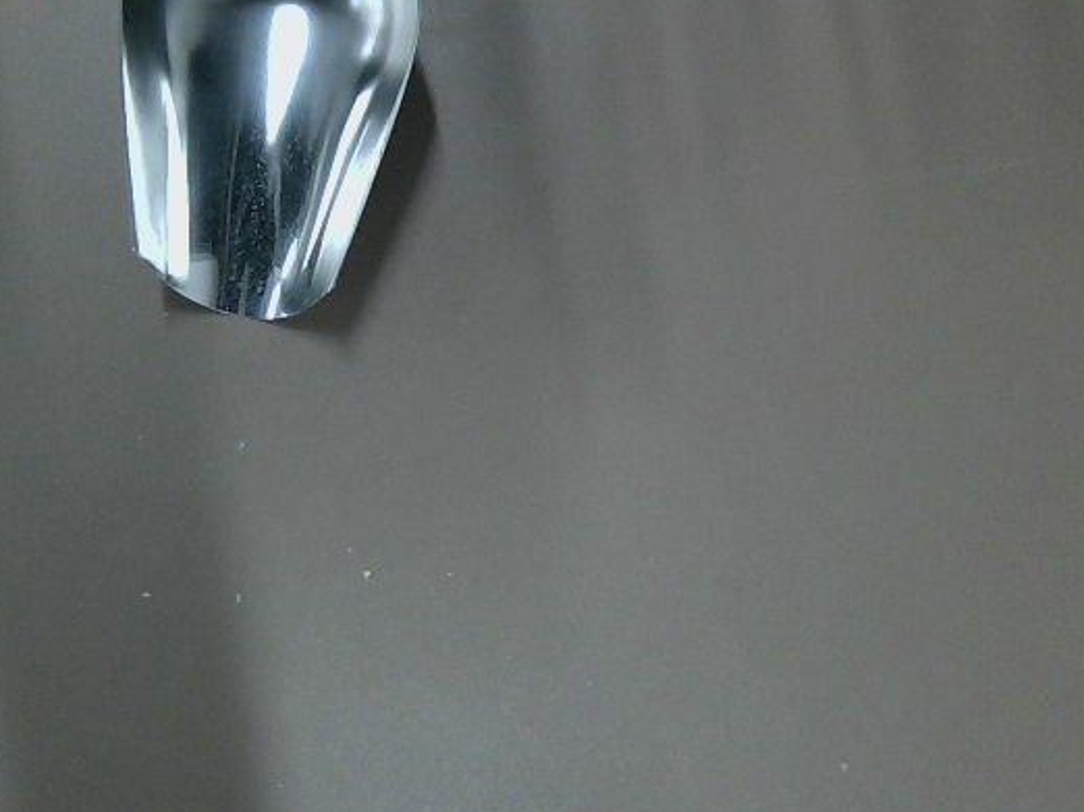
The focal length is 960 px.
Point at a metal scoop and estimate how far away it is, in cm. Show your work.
Position in the image: (271, 17)
Endpoints: (127, 114), (395, 114)
Span in the image = 395 - 127 = 268 px
Real span ≈ 8.9 cm
Depth = focal length · real span / span in the image = 960 · 8.9 / 268 = 31.9 cm
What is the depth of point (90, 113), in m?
0.347
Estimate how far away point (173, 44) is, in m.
0.317
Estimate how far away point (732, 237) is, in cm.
35.4
